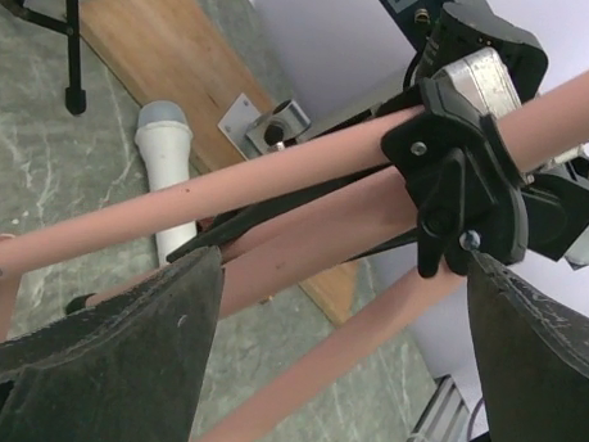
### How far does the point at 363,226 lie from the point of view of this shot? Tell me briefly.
Looks like 19cm.

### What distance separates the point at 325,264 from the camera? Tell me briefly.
Roughly 20cm from the viewpoint.

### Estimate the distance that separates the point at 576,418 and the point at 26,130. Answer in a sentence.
I get 45cm.

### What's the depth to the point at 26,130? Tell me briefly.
Close to 44cm.

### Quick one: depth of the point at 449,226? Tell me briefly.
About 15cm.

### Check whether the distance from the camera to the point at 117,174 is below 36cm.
No.

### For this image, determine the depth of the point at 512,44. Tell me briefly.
Around 30cm.

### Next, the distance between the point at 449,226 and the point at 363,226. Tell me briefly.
Looks like 4cm.

